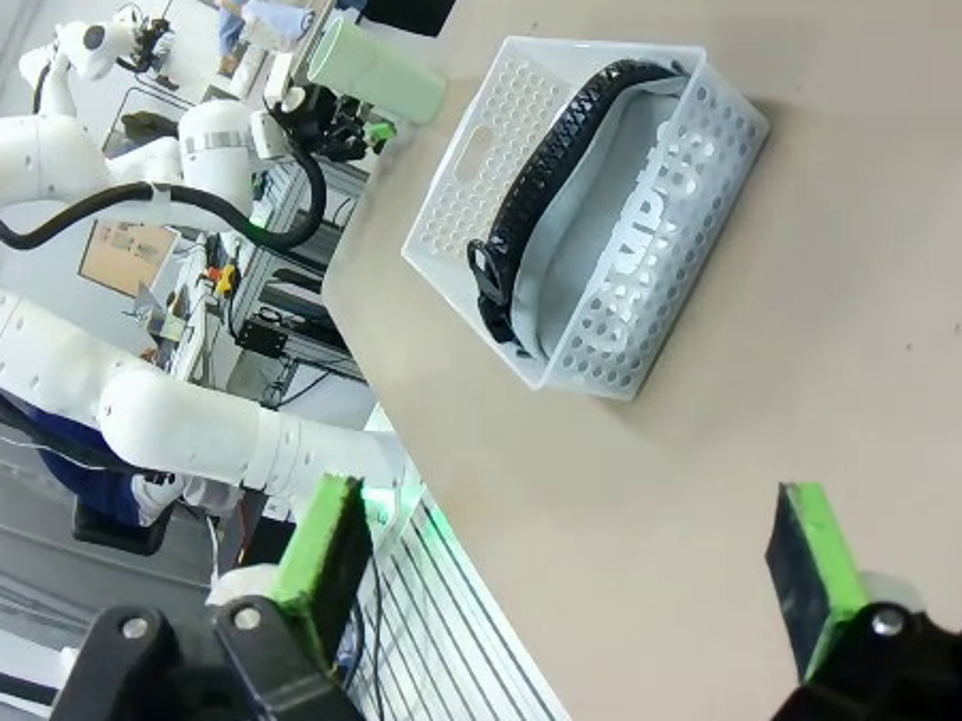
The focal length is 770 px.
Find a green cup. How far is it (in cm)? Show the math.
Position in the image: (361, 67)
Opposite edges: (316, 45), (443, 97)
Size in pixels = sqrt((443 - 316)**2 + (97 - 45)**2) = 137 px
True size ~ 17.2 cm
Depth = focal length * true size / size in pixels = 770 * 17.2 / 137 = 96.7 cm
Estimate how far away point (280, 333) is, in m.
2.16
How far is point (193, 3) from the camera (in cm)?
493.6
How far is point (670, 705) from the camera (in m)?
0.35
